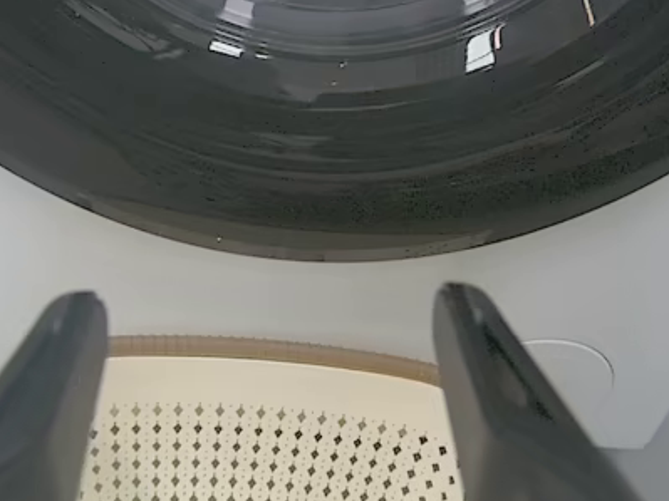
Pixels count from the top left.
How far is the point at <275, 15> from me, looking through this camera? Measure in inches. 14 inches.
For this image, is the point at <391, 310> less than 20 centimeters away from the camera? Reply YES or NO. NO.
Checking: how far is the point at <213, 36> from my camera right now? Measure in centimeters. 34 centimeters.
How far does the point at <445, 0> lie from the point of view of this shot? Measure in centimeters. 35 centimeters.
